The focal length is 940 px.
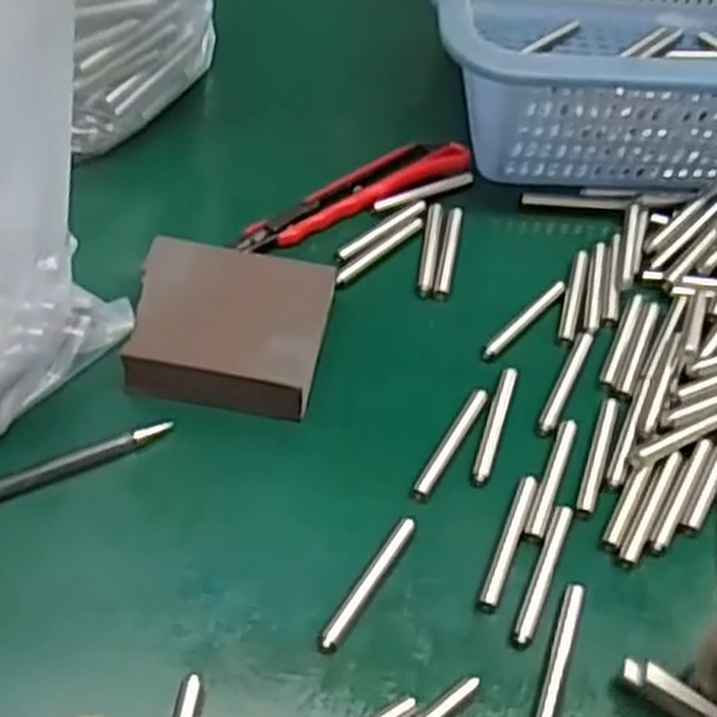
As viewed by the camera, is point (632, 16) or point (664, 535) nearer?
point (664, 535)

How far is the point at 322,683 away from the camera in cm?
31.8

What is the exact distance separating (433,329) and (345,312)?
1.63 inches

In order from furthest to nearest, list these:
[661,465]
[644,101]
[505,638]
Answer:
[644,101] > [661,465] > [505,638]

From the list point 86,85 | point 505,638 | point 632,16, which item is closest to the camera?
point 505,638

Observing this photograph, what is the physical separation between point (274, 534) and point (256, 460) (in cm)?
3.5

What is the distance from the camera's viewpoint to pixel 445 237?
0.46 meters

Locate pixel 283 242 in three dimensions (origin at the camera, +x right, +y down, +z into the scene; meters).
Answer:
(-0.036, -0.056, 0.453)

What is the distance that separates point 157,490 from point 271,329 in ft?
0.26

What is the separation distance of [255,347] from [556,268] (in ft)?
0.52

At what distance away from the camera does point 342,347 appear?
0.42 m

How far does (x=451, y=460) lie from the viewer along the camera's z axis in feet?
1.24

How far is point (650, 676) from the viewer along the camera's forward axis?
0.31 m

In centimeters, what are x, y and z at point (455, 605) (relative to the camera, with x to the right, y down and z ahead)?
(3.5, 9.0, 34.1)

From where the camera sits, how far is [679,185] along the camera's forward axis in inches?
19.20

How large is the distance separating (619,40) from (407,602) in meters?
0.41

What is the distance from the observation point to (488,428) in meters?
0.39

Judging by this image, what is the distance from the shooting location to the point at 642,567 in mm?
355

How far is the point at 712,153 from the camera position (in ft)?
1.68

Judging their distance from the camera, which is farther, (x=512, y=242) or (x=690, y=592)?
(x=512, y=242)

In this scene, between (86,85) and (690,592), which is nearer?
(690,592)

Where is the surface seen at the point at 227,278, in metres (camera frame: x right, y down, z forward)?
(-0.056, -0.034, 0.402)

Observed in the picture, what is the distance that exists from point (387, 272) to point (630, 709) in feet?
0.72
